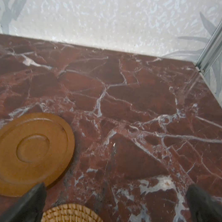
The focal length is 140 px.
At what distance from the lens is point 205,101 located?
0.320m

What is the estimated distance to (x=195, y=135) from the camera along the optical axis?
254mm

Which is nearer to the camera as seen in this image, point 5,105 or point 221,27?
point 5,105

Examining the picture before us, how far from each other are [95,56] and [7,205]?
0.318 m

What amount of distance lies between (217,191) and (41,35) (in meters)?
0.517

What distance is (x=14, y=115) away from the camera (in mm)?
228

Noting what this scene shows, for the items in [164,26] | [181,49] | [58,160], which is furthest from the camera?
[181,49]

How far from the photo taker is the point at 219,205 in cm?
7.0

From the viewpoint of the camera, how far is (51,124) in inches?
8.57

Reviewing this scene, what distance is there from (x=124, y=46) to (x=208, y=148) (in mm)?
340

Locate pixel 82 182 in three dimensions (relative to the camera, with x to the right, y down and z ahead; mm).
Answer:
(-36, 85, 184)

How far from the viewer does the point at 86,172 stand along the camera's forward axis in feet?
0.626

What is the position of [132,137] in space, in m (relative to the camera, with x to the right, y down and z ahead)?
(0.035, 0.041, 0.233)

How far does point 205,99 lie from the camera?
0.324 m

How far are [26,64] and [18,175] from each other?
228mm

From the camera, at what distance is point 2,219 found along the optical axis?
0.067 m

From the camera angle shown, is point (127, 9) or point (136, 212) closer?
point (136, 212)
